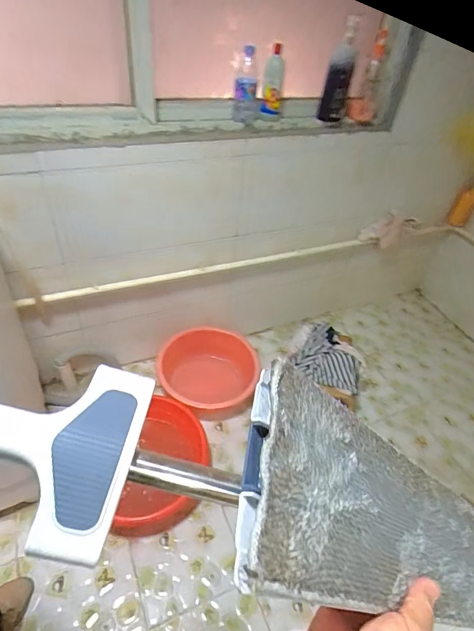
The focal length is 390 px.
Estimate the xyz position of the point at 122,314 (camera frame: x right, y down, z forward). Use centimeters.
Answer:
(-43.7, -0.3, 147.2)

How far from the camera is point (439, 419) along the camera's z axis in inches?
63.65

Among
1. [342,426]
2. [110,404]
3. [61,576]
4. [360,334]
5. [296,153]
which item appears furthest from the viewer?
[360,334]

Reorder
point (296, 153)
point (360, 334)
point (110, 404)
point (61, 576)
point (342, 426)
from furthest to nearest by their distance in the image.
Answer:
point (360, 334) → point (296, 153) → point (61, 576) → point (110, 404) → point (342, 426)

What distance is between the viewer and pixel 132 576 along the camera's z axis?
3.647 feet

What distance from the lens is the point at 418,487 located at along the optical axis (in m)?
0.34

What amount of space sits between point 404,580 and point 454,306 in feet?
7.20

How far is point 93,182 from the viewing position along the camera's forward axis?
3.754 feet

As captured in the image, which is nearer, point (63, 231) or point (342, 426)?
point (342, 426)

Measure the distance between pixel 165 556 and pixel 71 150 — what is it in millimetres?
1199

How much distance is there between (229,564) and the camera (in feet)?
3.76

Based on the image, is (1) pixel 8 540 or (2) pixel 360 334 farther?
(2) pixel 360 334

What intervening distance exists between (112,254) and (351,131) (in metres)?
0.96

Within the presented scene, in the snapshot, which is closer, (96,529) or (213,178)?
(96,529)

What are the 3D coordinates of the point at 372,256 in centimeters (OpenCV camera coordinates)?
(64.5, -28.1, 183.3)

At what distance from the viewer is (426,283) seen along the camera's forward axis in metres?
2.18

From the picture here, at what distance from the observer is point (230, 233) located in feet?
4.76

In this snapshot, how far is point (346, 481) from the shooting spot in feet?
0.82

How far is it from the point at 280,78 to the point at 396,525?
1.28 meters

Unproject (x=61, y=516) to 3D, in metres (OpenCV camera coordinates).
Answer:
(-0.122, 0.140, 0.268)

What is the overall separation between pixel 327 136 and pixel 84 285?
995 millimetres

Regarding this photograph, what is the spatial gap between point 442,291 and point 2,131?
7.022 feet

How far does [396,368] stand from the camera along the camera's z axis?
5.975 feet
